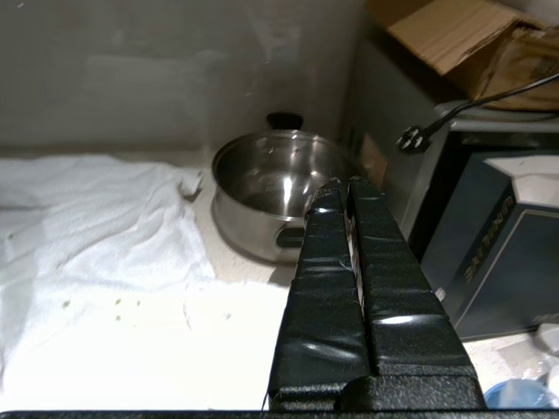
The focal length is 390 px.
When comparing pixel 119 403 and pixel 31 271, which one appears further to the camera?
pixel 31 271

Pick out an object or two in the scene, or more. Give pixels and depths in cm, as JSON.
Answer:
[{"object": "dark blue box", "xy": [534, 262], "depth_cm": 42.3}, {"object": "steel pan", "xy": [270, 183], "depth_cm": 71.4}, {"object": "cardboard box", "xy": [504, 46], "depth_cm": 38.9}]

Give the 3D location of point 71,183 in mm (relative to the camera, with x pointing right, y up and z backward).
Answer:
(-346, 44, -689)

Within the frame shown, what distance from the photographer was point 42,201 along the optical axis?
2.167ft

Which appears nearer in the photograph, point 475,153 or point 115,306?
point 475,153

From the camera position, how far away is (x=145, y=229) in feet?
2.092

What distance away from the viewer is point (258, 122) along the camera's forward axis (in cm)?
77.1

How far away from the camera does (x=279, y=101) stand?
747 millimetres

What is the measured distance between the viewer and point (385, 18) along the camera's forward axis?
0.564 m

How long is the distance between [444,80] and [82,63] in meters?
0.549

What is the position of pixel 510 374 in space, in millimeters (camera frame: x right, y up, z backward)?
(307, -220, -486)

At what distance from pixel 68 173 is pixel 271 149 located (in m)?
0.350

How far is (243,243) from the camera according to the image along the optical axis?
0.593 meters

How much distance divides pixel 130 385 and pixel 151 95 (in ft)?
1.537

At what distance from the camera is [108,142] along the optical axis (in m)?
0.750

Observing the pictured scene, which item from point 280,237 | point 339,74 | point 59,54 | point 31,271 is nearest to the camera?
point 280,237

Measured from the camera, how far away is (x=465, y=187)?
0.455 m

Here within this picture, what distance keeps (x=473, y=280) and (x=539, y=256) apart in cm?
7.8
